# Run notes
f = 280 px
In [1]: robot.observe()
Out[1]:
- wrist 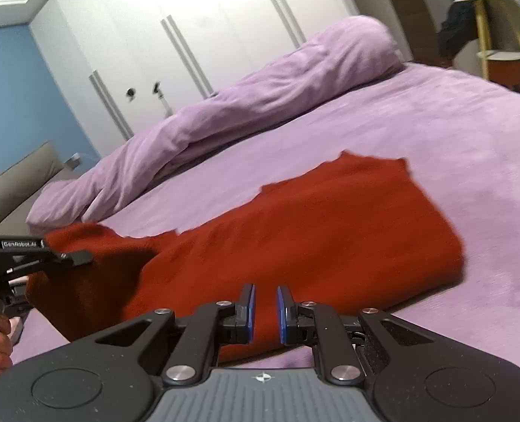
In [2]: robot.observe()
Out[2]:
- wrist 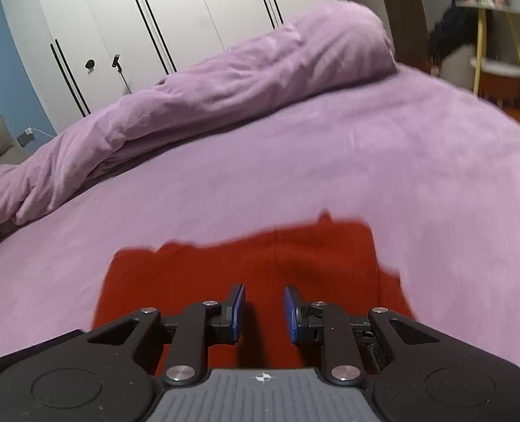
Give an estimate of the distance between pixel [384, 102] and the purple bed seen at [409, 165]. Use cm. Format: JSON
{"answer_cm": 21.7}
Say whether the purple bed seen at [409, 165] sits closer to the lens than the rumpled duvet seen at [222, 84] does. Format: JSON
{"answer": true}
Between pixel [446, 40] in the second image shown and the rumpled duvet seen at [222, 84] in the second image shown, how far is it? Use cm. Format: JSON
{"answer_cm": 170.9}
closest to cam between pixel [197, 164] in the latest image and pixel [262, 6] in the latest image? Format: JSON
{"answer": "pixel [197, 164] in the latest image"}
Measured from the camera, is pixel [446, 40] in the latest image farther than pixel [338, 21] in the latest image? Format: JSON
{"answer": true}
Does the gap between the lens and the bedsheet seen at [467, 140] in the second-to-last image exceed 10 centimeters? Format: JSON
{"answer": true}
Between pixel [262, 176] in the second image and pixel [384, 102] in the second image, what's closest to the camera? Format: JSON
{"answer": "pixel [262, 176] in the second image"}
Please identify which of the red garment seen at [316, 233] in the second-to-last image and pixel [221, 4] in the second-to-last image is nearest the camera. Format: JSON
{"answer": "red garment seen at [316, 233] in the second-to-last image"}
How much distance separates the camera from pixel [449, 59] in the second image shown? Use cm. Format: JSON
{"answer_cm": 141.3}
